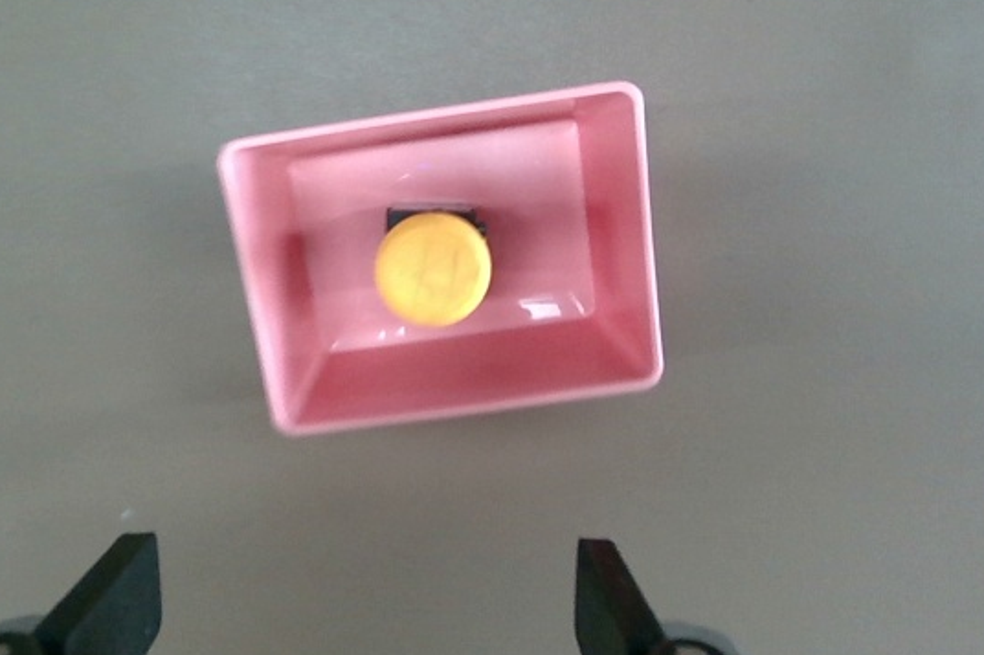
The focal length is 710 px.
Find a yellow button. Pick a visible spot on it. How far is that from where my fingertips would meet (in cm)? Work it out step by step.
Where the fingertips would meet: at (374, 556), depth ≈ 16.4 cm
Yellow button: at (436, 257), depth ≈ 23.7 cm
Forward = object depth - fingertip depth = 23.7 - 16.4 = 7.3 cm
Right of the fingertips ≈ 1.6 cm
Down from the fingertips ≈ -7.3 cm
Distance = √(forward² + right² + down²) = √(7.3² + 1.6² + (-7.3)²) = 10.4 cm
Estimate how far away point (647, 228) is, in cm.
24.7
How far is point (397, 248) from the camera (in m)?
0.24
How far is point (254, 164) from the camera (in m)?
0.26
